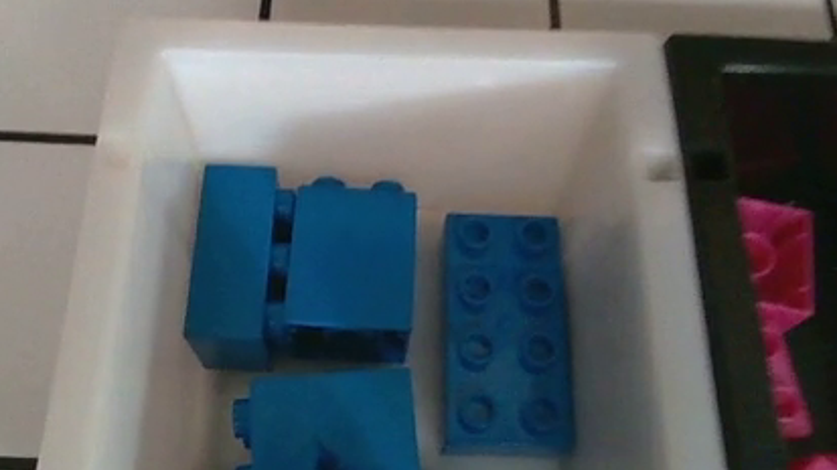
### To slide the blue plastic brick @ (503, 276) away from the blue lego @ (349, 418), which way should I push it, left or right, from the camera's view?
right

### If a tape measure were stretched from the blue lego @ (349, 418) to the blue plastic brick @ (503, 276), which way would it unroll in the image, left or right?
right

